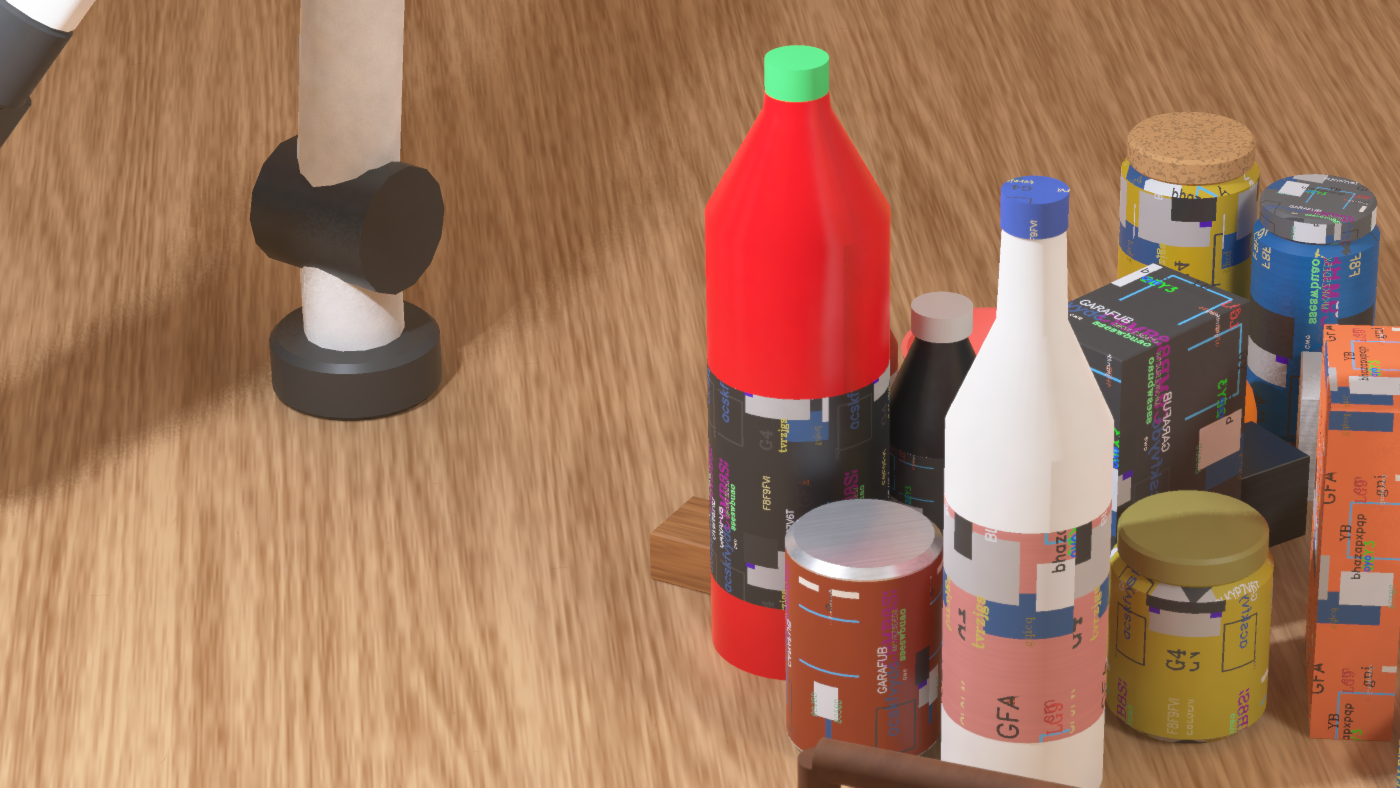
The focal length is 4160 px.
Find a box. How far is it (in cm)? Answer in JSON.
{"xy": [1355, 537], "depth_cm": 192.8}
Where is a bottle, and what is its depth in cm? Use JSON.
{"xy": [1028, 522], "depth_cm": 185.4}
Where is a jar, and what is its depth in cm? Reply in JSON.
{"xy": [1306, 283], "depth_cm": 219.6}
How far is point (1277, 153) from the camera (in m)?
2.59
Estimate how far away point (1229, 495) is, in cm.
206.6
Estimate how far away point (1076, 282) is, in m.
2.43
